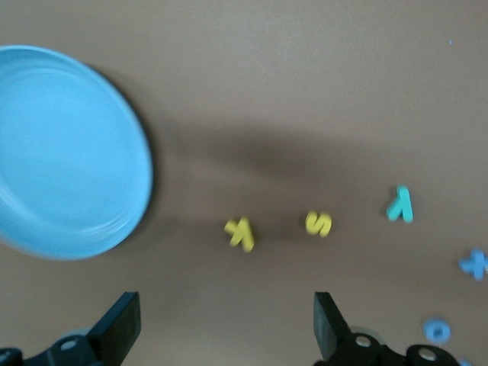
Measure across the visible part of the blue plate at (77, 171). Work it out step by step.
Physical size ≈ 18.8 cm
Opposite edges: (76, 60), (76, 258)
Size in pixels = 258 − 60 = 198 px
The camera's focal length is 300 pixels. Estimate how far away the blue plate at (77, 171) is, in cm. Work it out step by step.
Depth = focal length × physical size ÷ size in pixels = 300 × 18.8 ÷ 198 = 28.5 cm
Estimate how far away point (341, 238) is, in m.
0.30
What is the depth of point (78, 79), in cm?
25.3
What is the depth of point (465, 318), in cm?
31.8
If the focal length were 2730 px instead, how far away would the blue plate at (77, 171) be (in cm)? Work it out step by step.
Depth = focal length × physical size ÷ size in pixels = 2730 × 18.8 ÷ 198 = 259.2 cm
